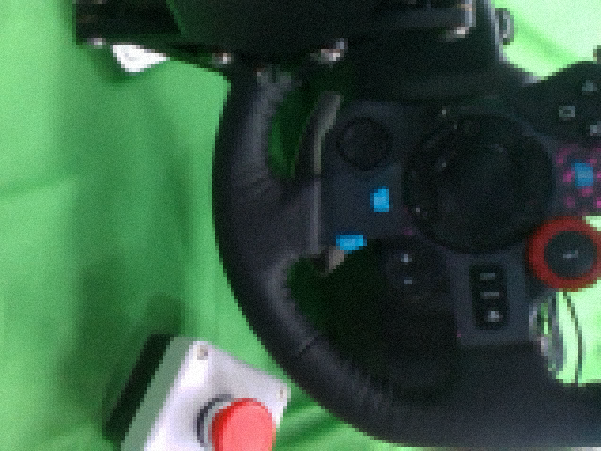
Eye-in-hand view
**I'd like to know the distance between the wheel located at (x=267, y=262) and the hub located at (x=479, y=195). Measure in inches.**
4.4 inches

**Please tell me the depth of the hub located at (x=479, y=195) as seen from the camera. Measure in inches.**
11.2 inches

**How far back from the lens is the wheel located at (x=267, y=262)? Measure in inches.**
11.6 inches

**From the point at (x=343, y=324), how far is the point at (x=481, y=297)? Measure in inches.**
4.7 inches

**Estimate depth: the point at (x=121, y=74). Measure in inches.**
13.8 inches

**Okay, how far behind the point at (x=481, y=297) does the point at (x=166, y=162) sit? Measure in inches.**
3.0 inches

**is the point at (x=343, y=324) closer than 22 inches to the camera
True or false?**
true

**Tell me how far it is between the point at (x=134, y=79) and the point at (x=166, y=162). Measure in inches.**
2.2 inches

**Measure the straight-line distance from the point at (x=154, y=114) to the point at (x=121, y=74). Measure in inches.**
1.2 inches

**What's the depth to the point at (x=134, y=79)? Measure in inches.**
14.0 inches

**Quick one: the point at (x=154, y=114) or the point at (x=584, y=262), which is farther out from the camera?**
the point at (x=154, y=114)

